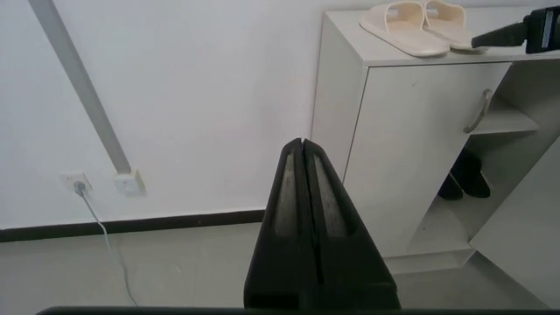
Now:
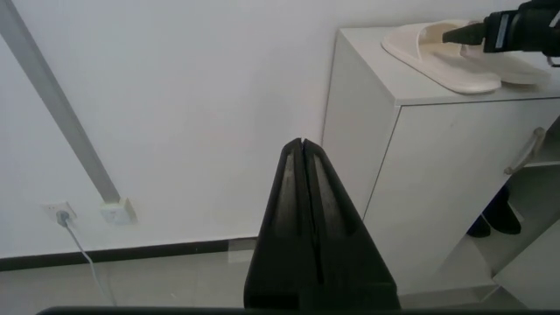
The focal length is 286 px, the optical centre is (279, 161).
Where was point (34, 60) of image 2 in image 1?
[63, 40]
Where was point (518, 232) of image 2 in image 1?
[487, 196]
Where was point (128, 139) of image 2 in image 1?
[140, 113]
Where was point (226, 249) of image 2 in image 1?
[227, 223]
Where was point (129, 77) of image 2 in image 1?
[143, 56]
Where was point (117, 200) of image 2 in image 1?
[128, 171]
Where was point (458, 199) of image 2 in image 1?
[426, 157]
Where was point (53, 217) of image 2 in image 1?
[71, 187]
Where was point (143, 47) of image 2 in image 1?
[156, 29]
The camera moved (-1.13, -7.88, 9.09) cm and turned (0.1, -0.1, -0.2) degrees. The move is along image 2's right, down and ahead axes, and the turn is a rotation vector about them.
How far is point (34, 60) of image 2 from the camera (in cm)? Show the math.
Match in image 1: (63, 40)
Lens distortion: small
Without the rotation = (63, 40) rotated by (-0.1, 0.1, 0.2) degrees = (64, 40)
Parallax in x = 64 - 34 = 30 px
Pixels from centre = 64 - 279 = -215 px
Depth = (focal length * move right - pixels from centre * move ahead) / parallax = (286 * (-1.13) - (-215) * 9.09) / 30 = (-323.18 - (-1954.35)) / 30 = 1631.17 / 30 = 54.4 cm
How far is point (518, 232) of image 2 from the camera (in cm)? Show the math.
Match in image 1: (487, 196)
Lens distortion: small
Without the rotation = (487, 196) rotated by (-0.1, 0.1, 0.2) degrees = (488, 197)
Parallax in y = 197 - 232 = -35 px
Pixels from centre = 197 - 161 = 36 px
Depth = (focal length * move down - pixels from centre * move ahead) / parallax = (286 * (-7.88) - 36 * 9.09) / (-35) = (-2253.68 - 327.24) / (-35) = -2580.92 / (-35) = 73.7 cm
